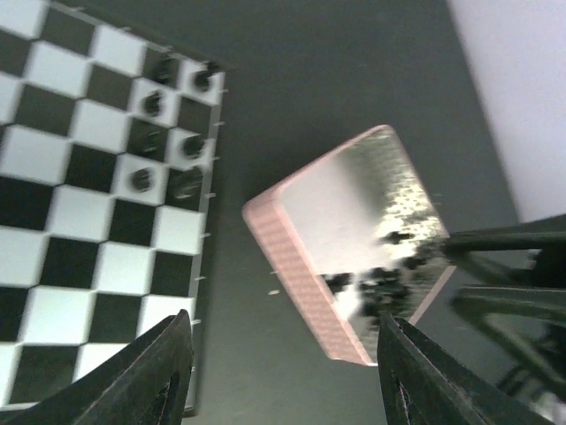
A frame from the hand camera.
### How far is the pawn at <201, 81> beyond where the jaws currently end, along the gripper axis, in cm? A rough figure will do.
23 cm

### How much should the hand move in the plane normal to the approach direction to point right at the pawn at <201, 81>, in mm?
left 71 mm, up 47 mm

